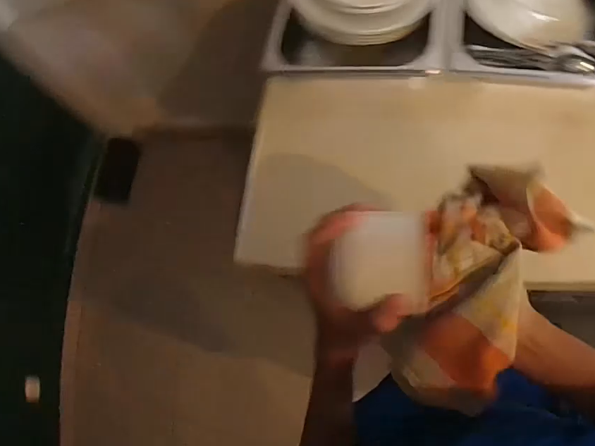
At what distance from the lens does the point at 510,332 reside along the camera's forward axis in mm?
288

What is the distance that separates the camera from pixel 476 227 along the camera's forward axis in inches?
12.14

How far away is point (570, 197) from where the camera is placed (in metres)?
0.459

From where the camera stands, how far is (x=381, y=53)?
655 mm

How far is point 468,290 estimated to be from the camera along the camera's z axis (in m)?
0.293

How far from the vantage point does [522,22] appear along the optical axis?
50.2cm

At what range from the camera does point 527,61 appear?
49.8cm

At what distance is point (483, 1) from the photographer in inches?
20.64
